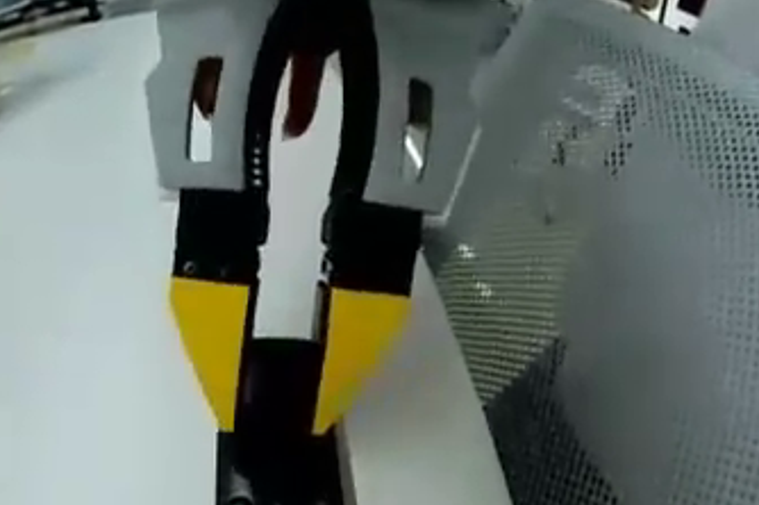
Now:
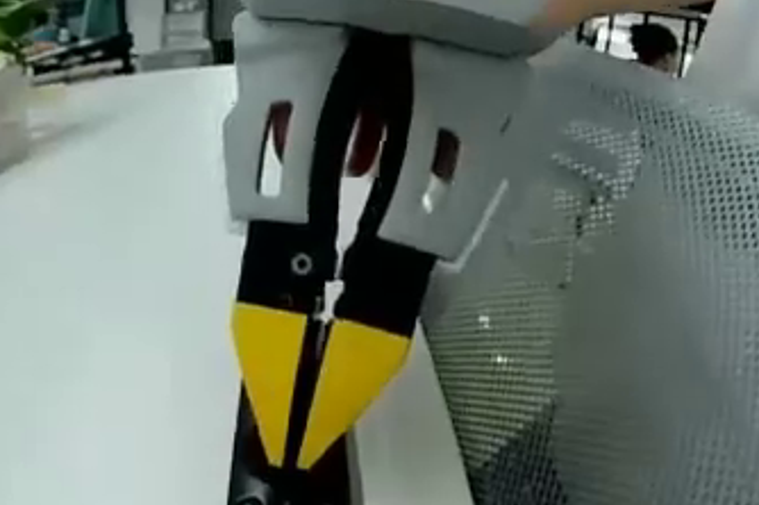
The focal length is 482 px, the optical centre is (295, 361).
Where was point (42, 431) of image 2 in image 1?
[46, 401]
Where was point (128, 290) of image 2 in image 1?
[118, 245]
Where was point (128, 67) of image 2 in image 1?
[95, 14]
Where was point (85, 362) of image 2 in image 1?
[82, 325]
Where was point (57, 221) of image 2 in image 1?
[37, 179]
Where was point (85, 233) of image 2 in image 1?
[67, 188]
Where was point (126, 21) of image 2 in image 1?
out of view
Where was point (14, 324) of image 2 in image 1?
[4, 291]
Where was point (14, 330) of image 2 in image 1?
[5, 298]
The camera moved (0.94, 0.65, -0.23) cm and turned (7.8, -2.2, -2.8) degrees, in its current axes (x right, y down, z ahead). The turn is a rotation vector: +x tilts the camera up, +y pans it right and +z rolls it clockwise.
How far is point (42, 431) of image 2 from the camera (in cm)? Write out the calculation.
Same point in image 1: (46, 401)
Lens distortion: too large to triangulate
Depth: about 17.6 cm
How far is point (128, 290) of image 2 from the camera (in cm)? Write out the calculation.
Same point in image 1: (118, 245)
Lens distortion: too large to triangulate
Depth: about 25.6 cm
